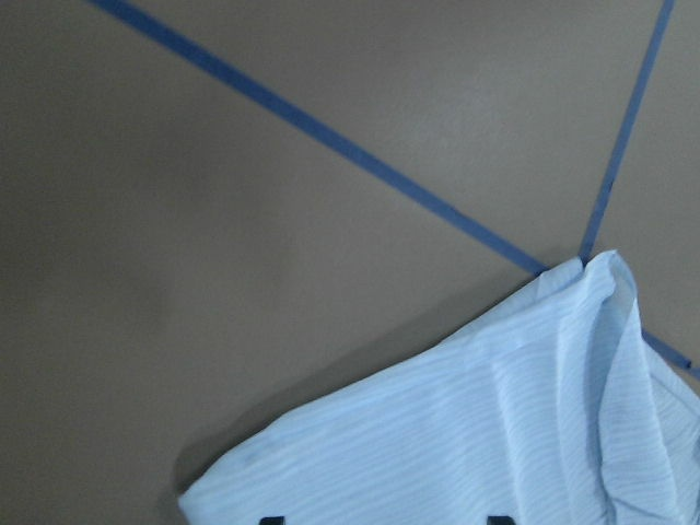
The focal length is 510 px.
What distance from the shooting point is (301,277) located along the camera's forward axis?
0.260m

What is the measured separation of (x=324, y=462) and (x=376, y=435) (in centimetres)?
3.1

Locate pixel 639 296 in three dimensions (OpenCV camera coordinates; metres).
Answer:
(0.199, 0.022, 0.350)

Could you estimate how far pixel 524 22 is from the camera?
1.054 feet

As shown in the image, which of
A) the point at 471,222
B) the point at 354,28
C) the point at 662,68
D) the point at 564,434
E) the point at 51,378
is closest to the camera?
the point at 51,378

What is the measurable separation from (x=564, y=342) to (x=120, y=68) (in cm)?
28.7

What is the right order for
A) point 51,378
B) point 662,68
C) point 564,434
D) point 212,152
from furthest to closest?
point 662,68 > point 564,434 > point 212,152 > point 51,378

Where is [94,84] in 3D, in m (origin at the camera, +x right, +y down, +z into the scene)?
(-0.113, -0.080, 0.225)

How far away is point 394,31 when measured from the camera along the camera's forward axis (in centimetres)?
28.4

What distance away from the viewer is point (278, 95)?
0.256 meters

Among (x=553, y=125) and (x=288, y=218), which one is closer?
(x=288, y=218)

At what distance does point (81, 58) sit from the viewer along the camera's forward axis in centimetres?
22.3

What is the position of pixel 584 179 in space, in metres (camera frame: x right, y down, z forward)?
(0.155, -0.057, 0.336)

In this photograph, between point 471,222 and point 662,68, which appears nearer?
point 471,222

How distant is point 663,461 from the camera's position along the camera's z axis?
34.0 centimetres

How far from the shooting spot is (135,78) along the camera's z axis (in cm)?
23.1

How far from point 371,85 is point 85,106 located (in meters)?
0.141

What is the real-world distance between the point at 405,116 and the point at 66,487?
0.243 meters

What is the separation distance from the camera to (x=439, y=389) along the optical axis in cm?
28.0

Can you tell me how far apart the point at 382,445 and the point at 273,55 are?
20.8cm

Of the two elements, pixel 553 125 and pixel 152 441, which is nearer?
pixel 152 441

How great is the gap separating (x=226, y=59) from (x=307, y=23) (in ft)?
0.159

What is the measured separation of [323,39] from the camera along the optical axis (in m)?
0.267
